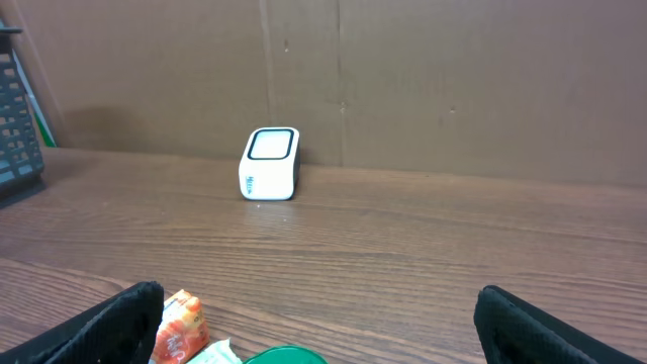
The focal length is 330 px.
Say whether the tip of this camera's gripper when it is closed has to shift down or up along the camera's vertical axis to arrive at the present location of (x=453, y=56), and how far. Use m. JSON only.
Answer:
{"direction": "up", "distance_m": 0.232}

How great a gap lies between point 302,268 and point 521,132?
41.7 centimetres

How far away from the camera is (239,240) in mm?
443

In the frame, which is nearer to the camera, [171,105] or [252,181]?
[252,181]

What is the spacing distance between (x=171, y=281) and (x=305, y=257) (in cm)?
15.8

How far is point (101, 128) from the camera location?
0.816 metres

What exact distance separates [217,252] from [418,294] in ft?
0.814

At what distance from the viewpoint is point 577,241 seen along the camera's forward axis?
1.319 ft

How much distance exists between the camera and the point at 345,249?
41.3 cm

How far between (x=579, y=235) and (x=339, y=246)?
30.7 cm

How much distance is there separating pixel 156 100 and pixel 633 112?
865 millimetres

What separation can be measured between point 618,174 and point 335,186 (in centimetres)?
44.9

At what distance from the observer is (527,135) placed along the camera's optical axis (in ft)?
1.735

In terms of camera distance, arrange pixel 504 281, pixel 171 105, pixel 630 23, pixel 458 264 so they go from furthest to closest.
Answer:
pixel 171 105, pixel 630 23, pixel 458 264, pixel 504 281

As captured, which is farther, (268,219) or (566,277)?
(268,219)

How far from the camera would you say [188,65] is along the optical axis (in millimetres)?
668

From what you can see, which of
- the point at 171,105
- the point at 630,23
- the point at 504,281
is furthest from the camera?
the point at 171,105

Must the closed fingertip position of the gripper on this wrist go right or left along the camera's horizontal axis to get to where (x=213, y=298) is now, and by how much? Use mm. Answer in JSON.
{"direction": "left", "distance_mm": 114}

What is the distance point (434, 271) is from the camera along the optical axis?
0.369 meters

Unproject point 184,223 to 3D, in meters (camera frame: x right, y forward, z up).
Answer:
(-0.204, 0.489, -0.065)

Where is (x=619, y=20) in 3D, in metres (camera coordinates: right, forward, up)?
(0.402, 0.439, 0.215)

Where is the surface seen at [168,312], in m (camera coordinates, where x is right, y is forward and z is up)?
(-0.124, 0.266, -0.108)

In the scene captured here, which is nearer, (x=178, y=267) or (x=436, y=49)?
(x=178, y=267)

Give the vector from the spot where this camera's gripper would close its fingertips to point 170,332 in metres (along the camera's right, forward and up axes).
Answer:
(-0.120, 0.165, -0.086)

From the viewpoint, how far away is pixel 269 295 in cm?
34.8

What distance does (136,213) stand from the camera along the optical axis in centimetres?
52.2

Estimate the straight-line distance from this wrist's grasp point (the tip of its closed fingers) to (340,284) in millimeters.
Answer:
276
